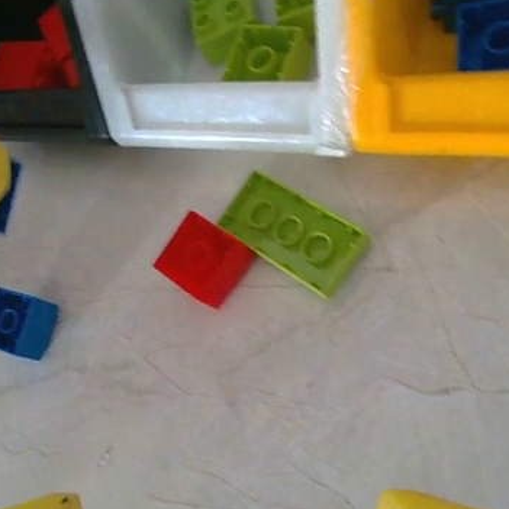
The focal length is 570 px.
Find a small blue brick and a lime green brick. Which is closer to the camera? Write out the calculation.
Small blue brick: pixel (19, 322), depth ≈ 29.5 cm
Lime green brick: pixel (309, 242), depth ≈ 24.4 cm
Comparison: 24.4 < 29.5
Closer: lime green brick
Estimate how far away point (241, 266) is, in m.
0.258
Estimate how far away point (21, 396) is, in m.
0.310
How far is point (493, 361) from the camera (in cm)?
21.0
